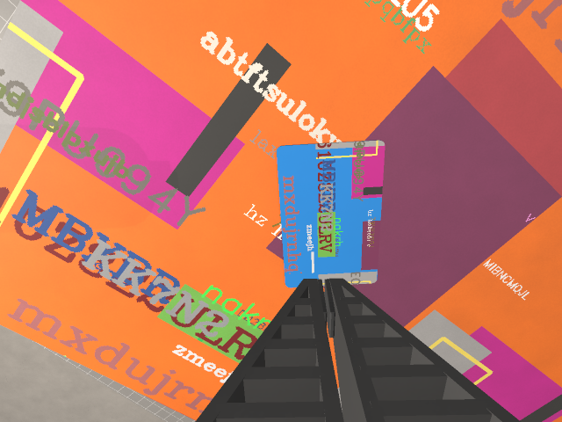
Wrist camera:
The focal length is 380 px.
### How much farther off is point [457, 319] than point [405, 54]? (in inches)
3in.

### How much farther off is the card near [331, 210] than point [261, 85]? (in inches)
1in.

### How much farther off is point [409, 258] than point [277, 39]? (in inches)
2in.

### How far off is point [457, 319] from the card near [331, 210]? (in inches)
4in.

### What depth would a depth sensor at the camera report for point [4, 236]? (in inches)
8in.

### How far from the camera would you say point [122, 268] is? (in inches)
9in.

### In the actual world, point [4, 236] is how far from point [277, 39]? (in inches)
7in.

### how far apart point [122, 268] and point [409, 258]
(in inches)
6in.

